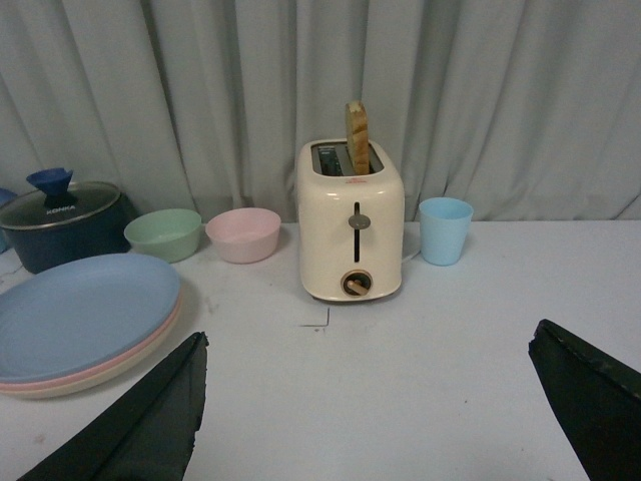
Input: How far is pixel (240, 15) from where the picture was taken (cm)? Answer in JSON.
Output: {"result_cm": 52.0}
Input: What is the depth value of pixel (589, 285) (cm)? Answer in JSON.
Output: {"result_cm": 55.1}
Input: Depth-wise, pixel (341, 290) or pixel (434, 389): which comes first? Answer in JSON.
Output: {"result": "pixel (434, 389)"}
Input: Is the separation between pixel (473, 232) and the camera under 200 cm? Answer in JSON.
Output: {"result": true}
Input: Can you measure pixel (240, 15) to pixel (434, 389) (cm)? Answer in JSON.
Output: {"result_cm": 51.3}
